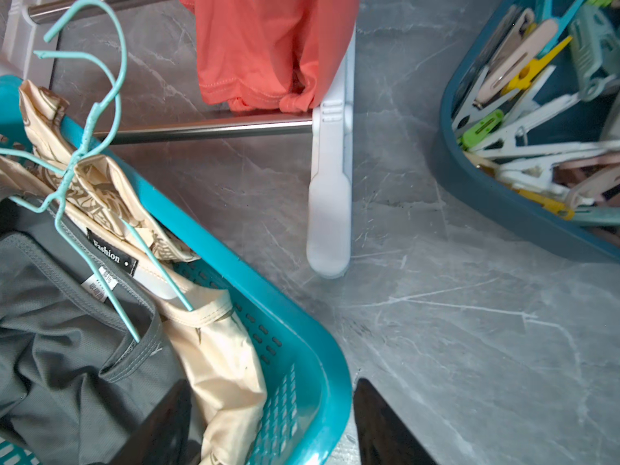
### tcp to the teal basket at (236, 271) along the approach axis, how far
Use a full sentence.
Measured along the approach axis, the fingertips are short of the teal basket at (236, 271) by 7.0 cm.

### Estimate how far the teal basket at (236, 271) sits to the left or right of the gripper tips. Use a full sentence.
Relative to the jaws, the side-to-side position of the teal basket at (236, 271) is 2.2 cm left.

